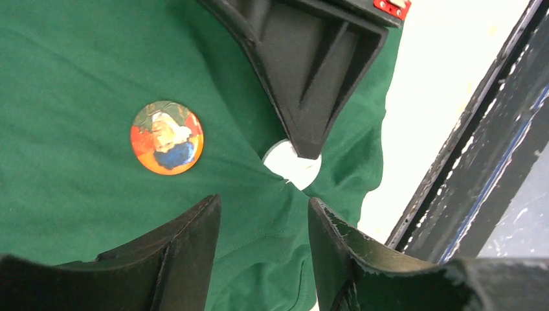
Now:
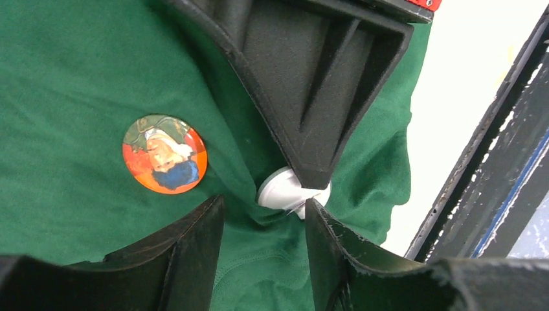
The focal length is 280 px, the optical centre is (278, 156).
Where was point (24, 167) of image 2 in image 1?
[49, 139]
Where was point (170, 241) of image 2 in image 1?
on the gripper
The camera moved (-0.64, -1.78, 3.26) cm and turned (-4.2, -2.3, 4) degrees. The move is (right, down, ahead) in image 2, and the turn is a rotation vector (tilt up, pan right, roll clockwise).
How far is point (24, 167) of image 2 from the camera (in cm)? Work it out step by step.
Match in image 1: (49, 139)
Lens distortion: small
Without the rotation = (49, 139) rotated by (4.2, 2.3, -4) degrees = (65, 134)
Shift in x = 65 - 24 = 41 px
Pixels from centre = 65 - 278 = -213 px
Depth = (focal length * move right - pixels from centre * move ahead) / shift = (280 * (-0.64) - (-213) * 3.26) / 41 = (-179.2 - (-694.38)) / 41 = 515.18 / 41 = 12.6 cm
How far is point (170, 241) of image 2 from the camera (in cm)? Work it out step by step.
Match in image 1: it moves with the camera, so can't triangulate
Depth: about 8.6 cm
